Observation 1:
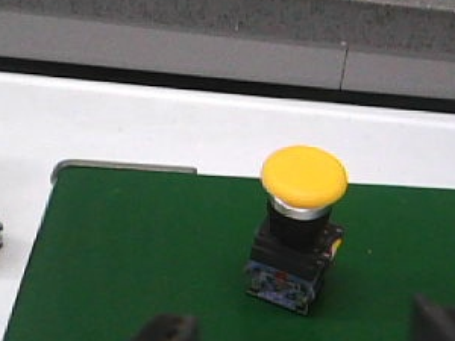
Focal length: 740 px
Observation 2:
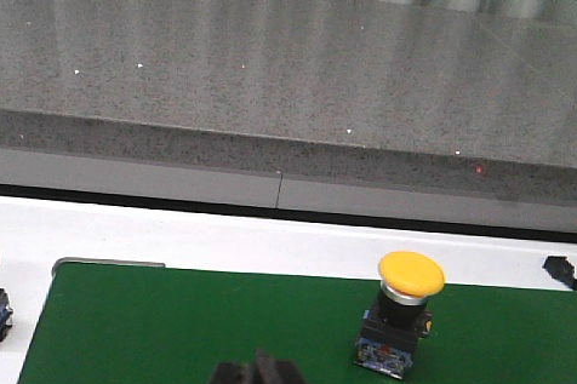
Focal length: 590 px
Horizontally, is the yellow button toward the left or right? Right.
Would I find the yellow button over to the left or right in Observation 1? Right.
